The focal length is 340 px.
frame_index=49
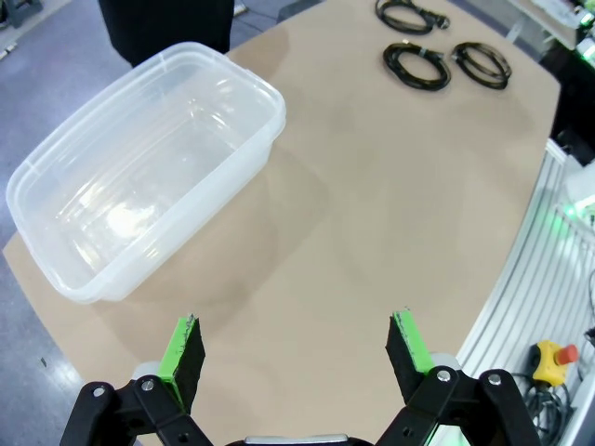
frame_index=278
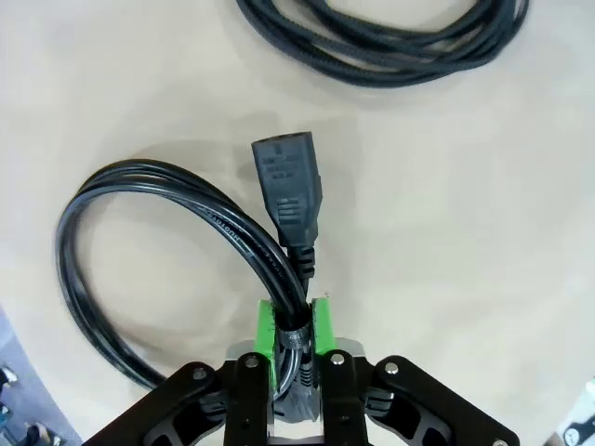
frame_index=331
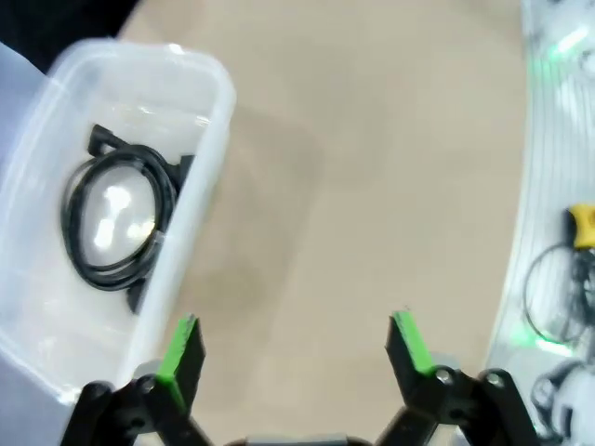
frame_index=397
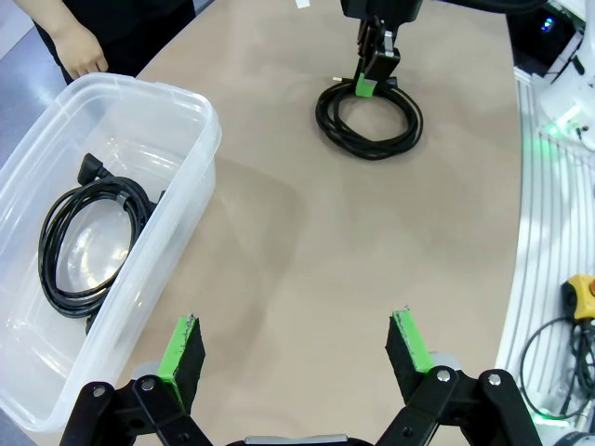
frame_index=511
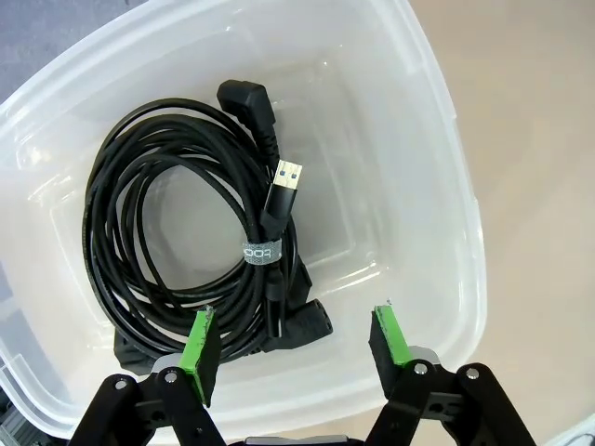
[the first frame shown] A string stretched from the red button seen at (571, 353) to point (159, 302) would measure 69 cm.
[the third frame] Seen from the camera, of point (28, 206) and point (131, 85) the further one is point (131, 85).
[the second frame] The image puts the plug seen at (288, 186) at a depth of 12 cm.
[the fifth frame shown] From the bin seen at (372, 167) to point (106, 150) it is 19 cm.
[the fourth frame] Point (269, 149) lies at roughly 40 cm from the camera.
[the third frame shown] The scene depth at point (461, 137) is 38 cm.
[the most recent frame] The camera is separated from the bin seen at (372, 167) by 22 cm.
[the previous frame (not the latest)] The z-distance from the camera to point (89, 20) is 46 cm.
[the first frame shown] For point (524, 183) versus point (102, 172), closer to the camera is point (102, 172).
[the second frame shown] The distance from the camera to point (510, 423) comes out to 27 cm.
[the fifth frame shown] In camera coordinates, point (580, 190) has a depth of 23 cm.
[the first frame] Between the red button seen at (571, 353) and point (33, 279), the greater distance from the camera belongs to the red button seen at (571, 353).
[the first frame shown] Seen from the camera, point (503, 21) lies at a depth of 240 cm.
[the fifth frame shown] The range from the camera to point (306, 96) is 22 cm.
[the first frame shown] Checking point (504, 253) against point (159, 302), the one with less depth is point (159, 302).
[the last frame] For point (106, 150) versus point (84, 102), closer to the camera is point (84, 102).
